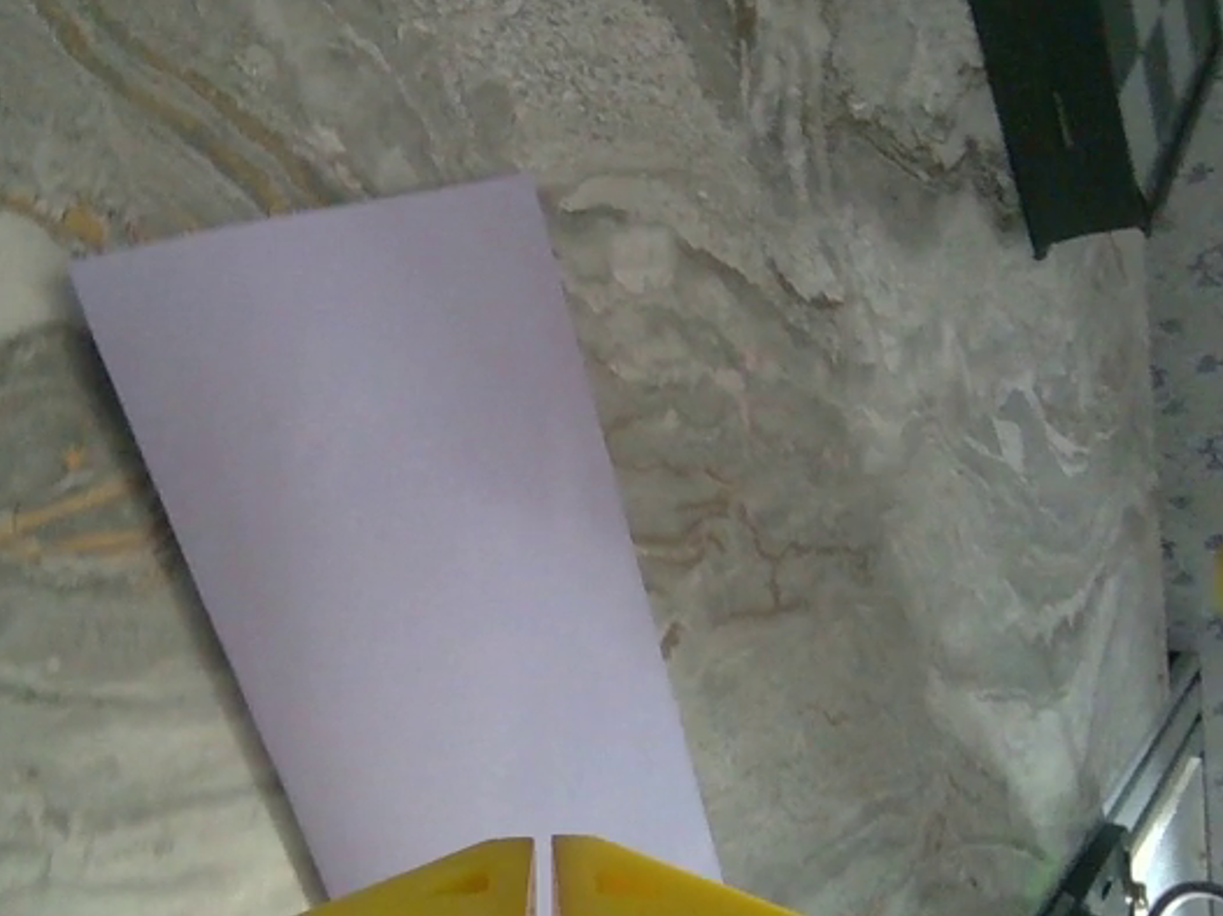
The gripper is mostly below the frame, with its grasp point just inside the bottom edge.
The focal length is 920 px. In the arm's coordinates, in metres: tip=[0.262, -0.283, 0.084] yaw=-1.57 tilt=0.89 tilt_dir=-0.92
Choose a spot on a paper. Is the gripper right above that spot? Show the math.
Paper: pixel (354, 387)
Where the gripper would land: (232, 783)
Error right in the image ≈ 0.021 m
Error up in the image ≈ 0.065 m
Image right, in the arm's axes = (cos(yaw), sin(yaw)) = (cos(-1.57), sin(-1.57)) = (0.001, -1.000)
Image up, in the arm's axes = (-sin(yaw), cos(yaw)) = (1.000, 0.001)
Move = error right · image right + error up · image up = 0.021 · (0.001, -1.000) + 0.065 · (1.000, 0.001) = (0.065, -0.021) m
New position = tip + move = (0.262, -0.283) + (0.065, -0.021) = (0.327, -0.304) m
Distance to move = √(0.065² + (-0.021)²) = 0.068 m
Lined up (within 0.02 m)? 0.068 ≥ 0.02, so no
